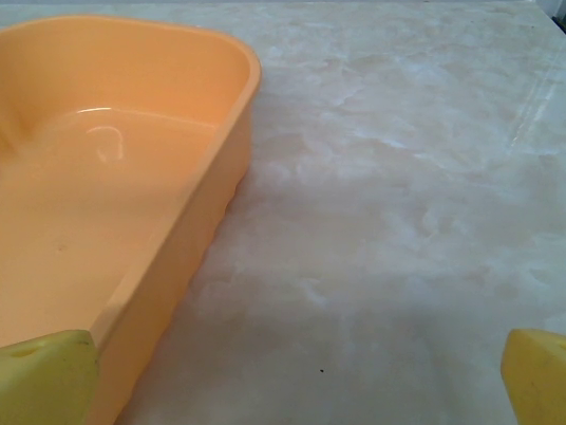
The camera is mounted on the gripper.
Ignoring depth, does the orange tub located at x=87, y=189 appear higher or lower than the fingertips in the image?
higher
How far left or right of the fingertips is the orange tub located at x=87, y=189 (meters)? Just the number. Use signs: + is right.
-0.120
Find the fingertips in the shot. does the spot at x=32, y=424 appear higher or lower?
lower
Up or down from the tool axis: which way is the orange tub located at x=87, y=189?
down
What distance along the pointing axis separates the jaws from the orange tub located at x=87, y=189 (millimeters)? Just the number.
144
